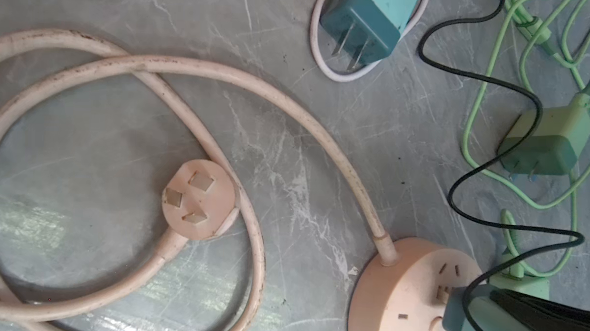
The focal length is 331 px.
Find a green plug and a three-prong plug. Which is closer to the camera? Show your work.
Green plug: at (547, 145), depth ~ 23.3 cm
Three-prong plug: at (198, 201), depth ~ 15.5 cm
Comparison: 15.5 < 23.3
Closer to the camera: three-prong plug
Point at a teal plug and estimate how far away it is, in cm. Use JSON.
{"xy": [511, 324], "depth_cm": 16.5}
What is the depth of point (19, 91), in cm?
14.6
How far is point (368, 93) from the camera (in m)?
0.214
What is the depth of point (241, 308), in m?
0.193
